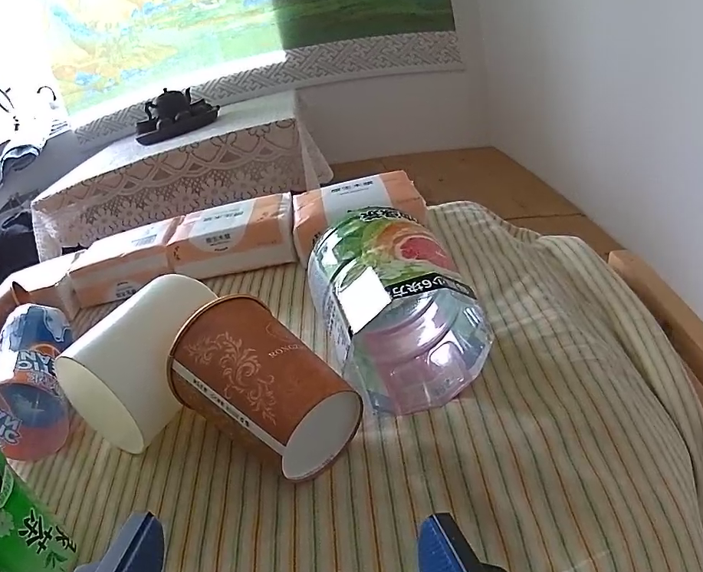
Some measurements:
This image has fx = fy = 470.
depth at the spot at (525, 180): 145 cm
the spot at (57, 535) depth estimate: 18 cm
the spot at (54, 450) range from camera: 25 cm
distance camera to the spot at (207, 120): 123 cm
range delta the spot at (544, 278) minus the spot at (246, 438): 15 cm
